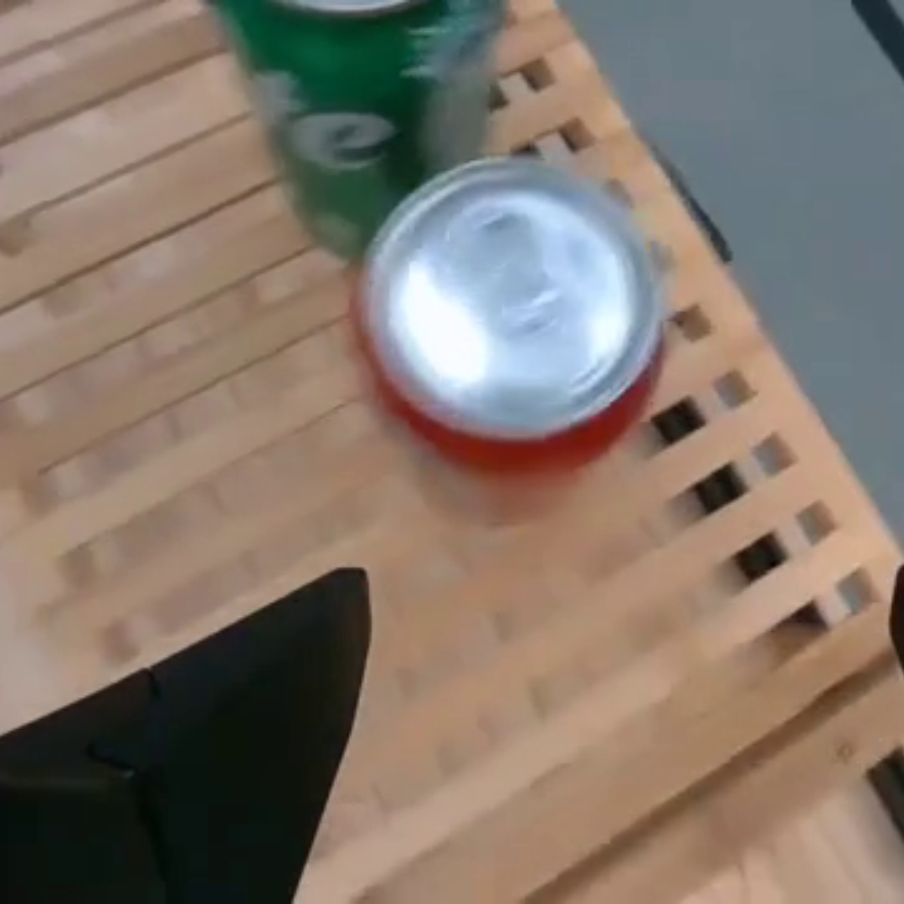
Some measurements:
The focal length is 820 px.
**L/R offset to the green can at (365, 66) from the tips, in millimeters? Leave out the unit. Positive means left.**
+52

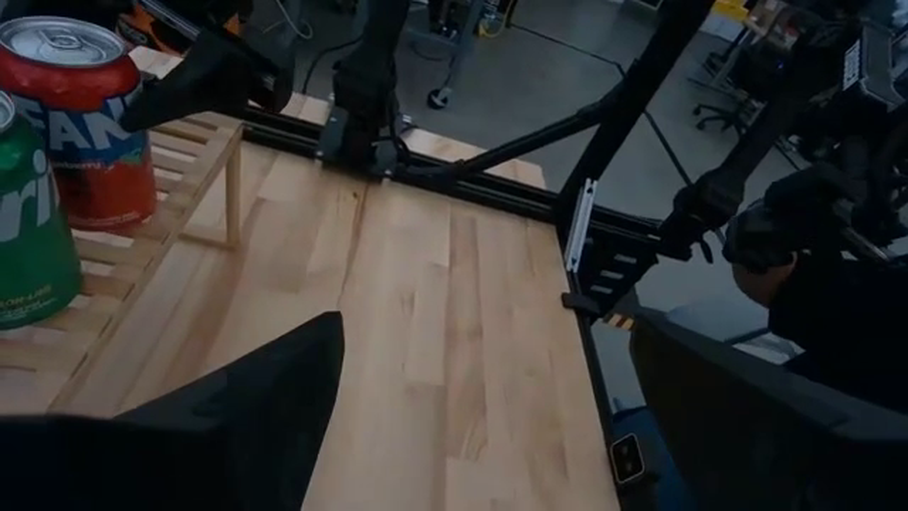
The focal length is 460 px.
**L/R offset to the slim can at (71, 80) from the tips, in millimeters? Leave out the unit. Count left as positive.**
+216

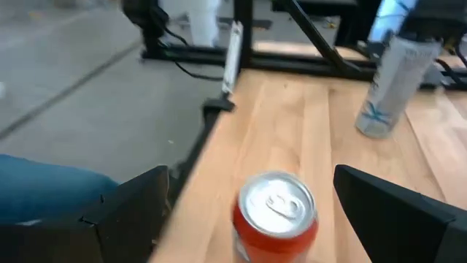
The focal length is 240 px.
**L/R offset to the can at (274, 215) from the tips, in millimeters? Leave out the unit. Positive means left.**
-18

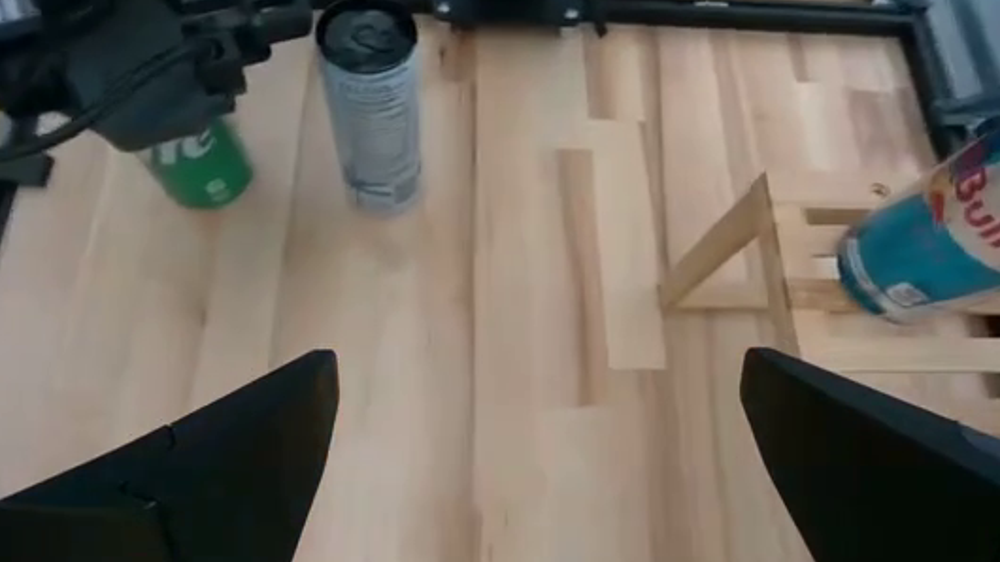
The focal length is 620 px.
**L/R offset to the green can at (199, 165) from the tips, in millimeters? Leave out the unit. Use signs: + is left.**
+197

